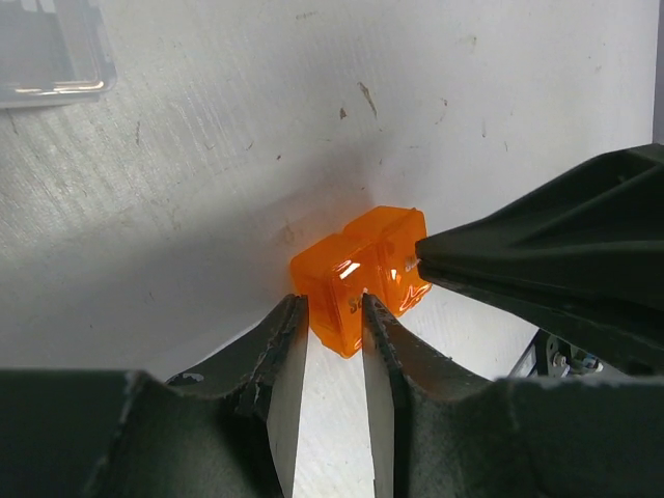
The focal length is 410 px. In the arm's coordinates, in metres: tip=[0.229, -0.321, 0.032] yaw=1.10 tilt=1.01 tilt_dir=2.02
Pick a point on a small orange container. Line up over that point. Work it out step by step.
Small orange container: at (369, 258)
Spot straight below the gripper: (332, 302)
Error right in the image ≈ 0.009 m
Error up in the image ≈ 0.016 m
Image right, in the arm's axes = (cos(yaw), sin(yaw)) = (cos(1.10), sin(1.10)) = (0.454, 0.891)
Image up, in the arm's axes = (-sin(yaw), cos(yaw)) = (-0.891, 0.454)
Move = error right · image right + error up · image up = 0.009 · (0.454, 0.891) + 0.016 · (-0.891, 0.454) = (-0.010, 0.015) m
Goal = tip + move = (0.229, -0.321) + (-0.010, 0.015) = (0.219, -0.306) m
Length of the move = √((-0.010)² + 0.015²) = 0.018 m
Already lined up (within 0.02 m)? 0.018 < 0.02, so yes
